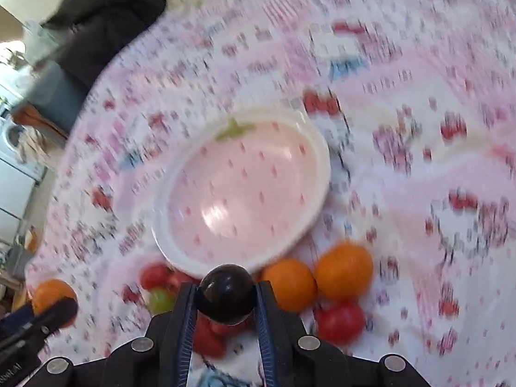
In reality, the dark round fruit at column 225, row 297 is 25 millimetres wide.
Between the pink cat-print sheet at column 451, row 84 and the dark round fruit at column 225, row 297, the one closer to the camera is the dark round fruit.
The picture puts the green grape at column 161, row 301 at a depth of 253 millimetres.
